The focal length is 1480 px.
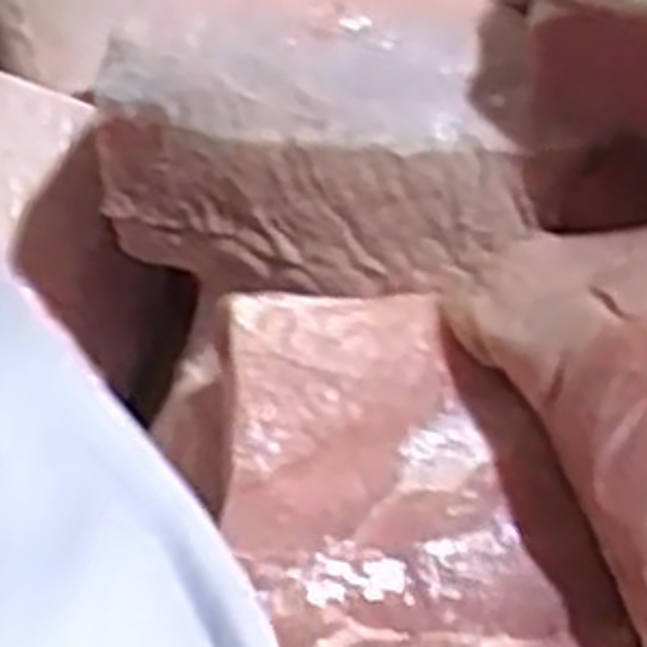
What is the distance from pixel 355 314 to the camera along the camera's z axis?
0.425 metres

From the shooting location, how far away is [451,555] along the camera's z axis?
410 millimetres

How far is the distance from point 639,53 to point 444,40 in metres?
0.073

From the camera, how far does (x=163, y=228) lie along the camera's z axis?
470 millimetres

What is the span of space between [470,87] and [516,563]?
0.464ft

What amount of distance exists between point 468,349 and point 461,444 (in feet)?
0.091

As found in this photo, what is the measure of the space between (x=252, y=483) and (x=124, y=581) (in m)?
0.142

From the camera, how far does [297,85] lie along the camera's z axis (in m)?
0.438

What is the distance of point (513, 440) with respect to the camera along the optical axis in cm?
42.8

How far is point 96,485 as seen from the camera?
0.873ft

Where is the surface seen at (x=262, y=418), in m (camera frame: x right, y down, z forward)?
(-0.016, 0.026, 0.404)

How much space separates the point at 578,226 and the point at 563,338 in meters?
0.052

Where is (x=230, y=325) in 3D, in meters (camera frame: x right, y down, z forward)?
(-0.026, 0.001, 0.416)

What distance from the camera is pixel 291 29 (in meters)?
0.446

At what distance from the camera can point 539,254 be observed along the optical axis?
424mm

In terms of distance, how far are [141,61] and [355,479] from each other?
14.1 cm

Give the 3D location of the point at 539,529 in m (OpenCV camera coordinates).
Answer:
(0.063, 0.060, 0.425)

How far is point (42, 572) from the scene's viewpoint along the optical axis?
0.251 meters
